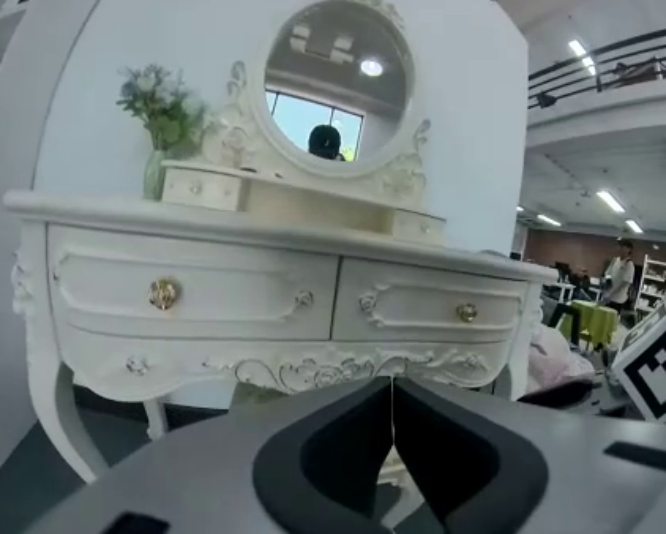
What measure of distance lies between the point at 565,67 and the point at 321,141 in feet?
11.68

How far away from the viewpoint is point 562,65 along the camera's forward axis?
4.930 ft

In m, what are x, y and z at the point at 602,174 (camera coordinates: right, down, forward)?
(3.833, -1.411, 1.973)

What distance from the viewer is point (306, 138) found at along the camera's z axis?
630 mm

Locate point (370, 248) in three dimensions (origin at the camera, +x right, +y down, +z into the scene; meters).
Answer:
(0.045, -0.023, 0.293)

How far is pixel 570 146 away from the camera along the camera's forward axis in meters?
1.71

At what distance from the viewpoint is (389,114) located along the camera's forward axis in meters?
0.66

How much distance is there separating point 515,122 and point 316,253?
3.699ft

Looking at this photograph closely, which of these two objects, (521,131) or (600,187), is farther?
(600,187)

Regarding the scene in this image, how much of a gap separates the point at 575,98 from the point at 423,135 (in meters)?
2.68

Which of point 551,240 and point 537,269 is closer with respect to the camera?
point 537,269

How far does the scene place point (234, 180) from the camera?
511 mm

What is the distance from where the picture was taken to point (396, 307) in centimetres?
32.8

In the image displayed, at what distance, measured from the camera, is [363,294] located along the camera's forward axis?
0.32 meters

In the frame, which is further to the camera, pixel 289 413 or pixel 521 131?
pixel 521 131

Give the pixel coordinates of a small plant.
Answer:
[158,112]

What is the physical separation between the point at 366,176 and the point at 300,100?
0.29 meters

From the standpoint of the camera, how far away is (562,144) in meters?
1.75
